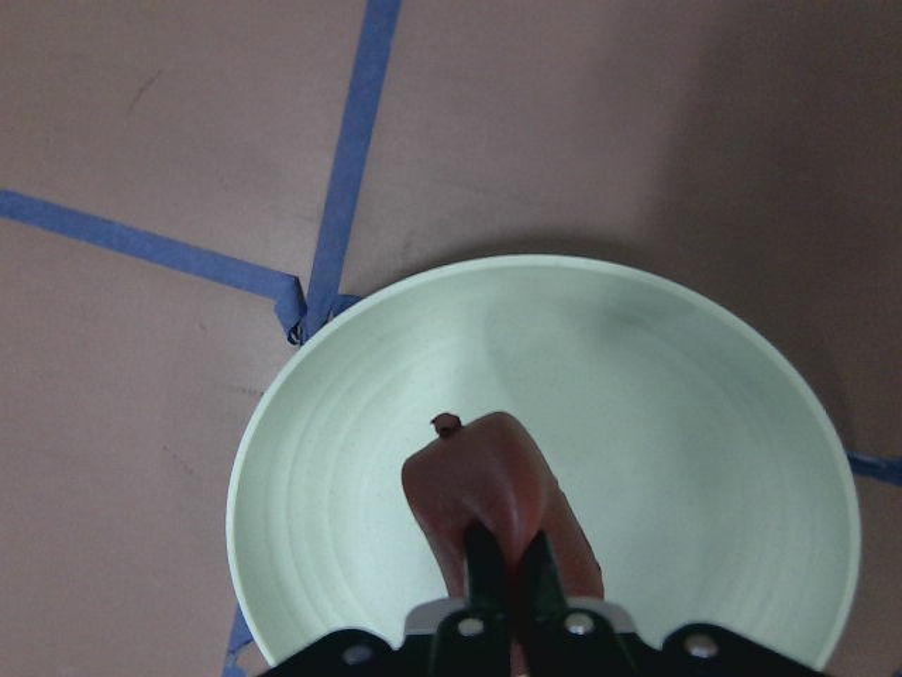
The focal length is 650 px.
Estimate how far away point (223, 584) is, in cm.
25.3
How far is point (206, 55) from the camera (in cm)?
20.5
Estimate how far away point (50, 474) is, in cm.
24.9
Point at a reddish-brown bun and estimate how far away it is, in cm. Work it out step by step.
Position in the image: (486, 495)
Edges: (430, 547), (560, 489)
Apparent span = sqrt((560 - 430)**2 + (547 - 489)**2) = 142 px
Physical span ~ 3.5 cm
Depth = focal length * physical span / apparent span = 650 * 3.5 / 142 = 16.0 cm
